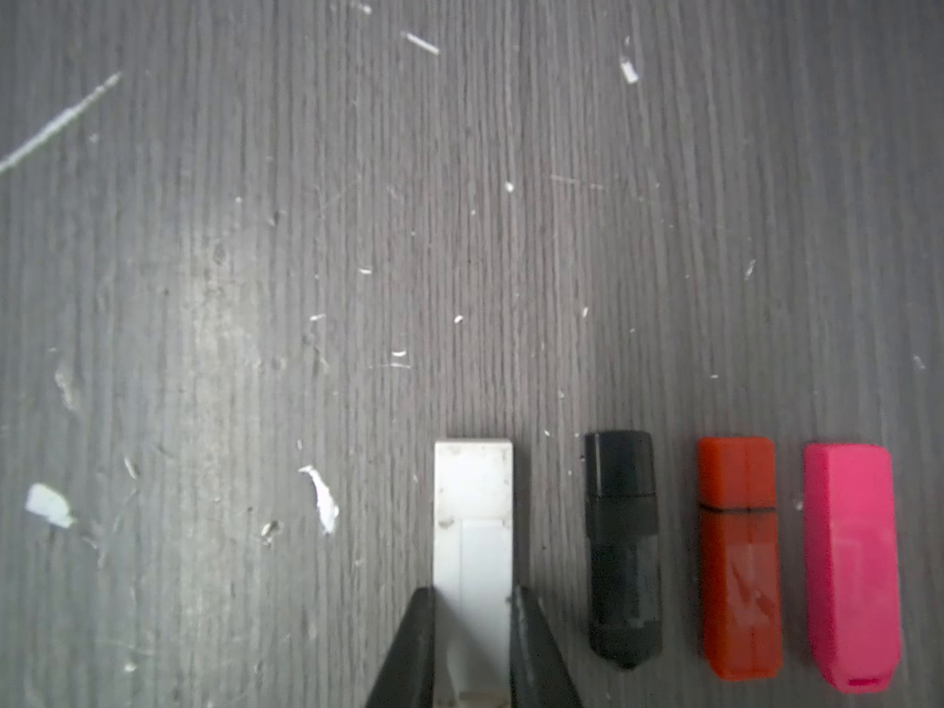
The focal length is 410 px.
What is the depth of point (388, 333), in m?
0.105
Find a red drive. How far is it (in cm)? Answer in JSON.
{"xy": [740, 554], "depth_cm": 10.2}
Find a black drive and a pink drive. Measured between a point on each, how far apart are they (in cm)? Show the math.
Black drive: pixel (621, 549), depth ≈ 9.9 cm
Pink drive: pixel (851, 561), depth ≈ 10.4 cm
Difference in the image plane ≈ 6.0 cm
Depth difference = 10.4 − 9.9 = 0.5 cm
Total distance = √(difference in the image plane² + depth difference²) = √(6.0² + 0.5²) = 6.0 cm
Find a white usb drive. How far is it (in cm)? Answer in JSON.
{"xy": [474, 511], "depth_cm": 9.3}
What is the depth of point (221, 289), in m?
0.102
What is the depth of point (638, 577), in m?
0.099
